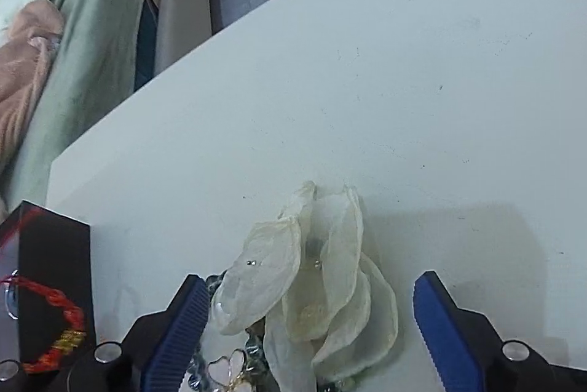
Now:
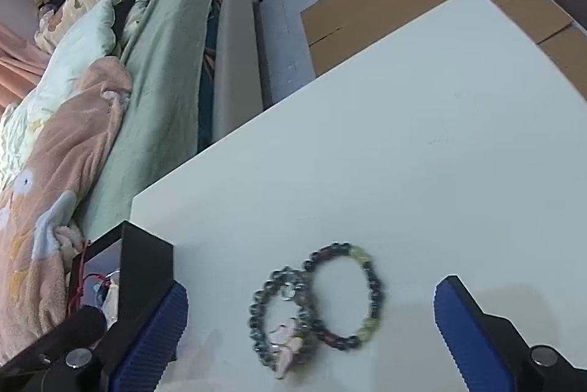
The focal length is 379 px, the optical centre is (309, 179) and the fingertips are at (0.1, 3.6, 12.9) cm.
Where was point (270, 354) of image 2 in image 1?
out of view
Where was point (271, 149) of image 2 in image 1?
[209, 92]
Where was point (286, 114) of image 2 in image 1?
[231, 44]
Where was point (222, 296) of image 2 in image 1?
[148, 301]
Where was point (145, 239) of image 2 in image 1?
[51, 221]
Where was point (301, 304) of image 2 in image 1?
[249, 332]
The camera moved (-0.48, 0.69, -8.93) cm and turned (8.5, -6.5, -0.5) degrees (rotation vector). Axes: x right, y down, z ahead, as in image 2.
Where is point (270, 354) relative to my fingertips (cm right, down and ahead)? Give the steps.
Same point in image 1: out of view, so can't triangulate
Estimated depth ≈ 23.2 cm
Right of the camera ≈ -2.6 cm
Down from the camera ≈ 11.7 cm
From the fingertips = (right, down, depth) − fingertips = (-2.6, 11.7, 23.2) − (0.1, 3.6, 12.9) = (-2.7, 8.1, 10.3) cm
Between the fingers? no
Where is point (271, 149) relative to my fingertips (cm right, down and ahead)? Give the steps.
Same point in image 1: (209, 92)
Lens distortion: too large to triangulate
Estimated depth ≈ 33.1 cm
Right of the camera = (x − centre x) × depth ÷ focal length = (271 − 309) × 33.1 ÷ 379 = -3.3 cm
Down from the camera = (y − centre y) × depth ÷ focal length = (149 − 179) × 33.1 ÷ 379 = -2.6 cm
From the fingertips = (right, down, depth) − fingertips = (-3.3, -2.6, 33.1) − (0.1, 3.6, 12.9) = (-3.4, -6.2, 20.2) cm
Between the fingers? no
